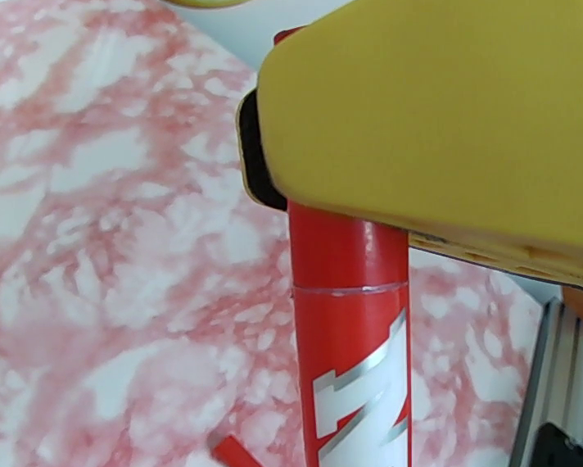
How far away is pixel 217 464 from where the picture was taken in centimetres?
31.4

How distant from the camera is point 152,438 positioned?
30.8 centimetres

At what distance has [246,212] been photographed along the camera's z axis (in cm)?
47.6

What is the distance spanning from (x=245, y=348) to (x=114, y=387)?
10.3 centimetres

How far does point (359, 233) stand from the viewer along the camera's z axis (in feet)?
0.191

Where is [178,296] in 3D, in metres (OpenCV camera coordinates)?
(-0.081, 0.043, 0.386)

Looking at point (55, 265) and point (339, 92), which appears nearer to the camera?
point (339, 92)

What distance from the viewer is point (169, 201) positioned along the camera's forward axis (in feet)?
1.453

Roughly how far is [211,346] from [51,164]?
0.638 feet

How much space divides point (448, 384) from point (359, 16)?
1.461 feet

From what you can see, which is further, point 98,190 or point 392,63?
point 98,190

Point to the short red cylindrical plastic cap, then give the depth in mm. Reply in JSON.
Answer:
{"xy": [339, 252], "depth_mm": 59}

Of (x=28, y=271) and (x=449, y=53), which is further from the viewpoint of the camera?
(x=28, y=271)

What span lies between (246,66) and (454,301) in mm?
361

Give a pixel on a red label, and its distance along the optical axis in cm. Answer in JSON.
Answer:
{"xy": [357, 448], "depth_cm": 6.2}

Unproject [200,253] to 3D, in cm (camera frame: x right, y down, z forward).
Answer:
(-7.0, 1.5, 42.3)

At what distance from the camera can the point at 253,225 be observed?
470 mm

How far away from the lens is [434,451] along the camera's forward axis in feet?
1.289

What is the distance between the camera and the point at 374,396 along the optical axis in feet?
0.201
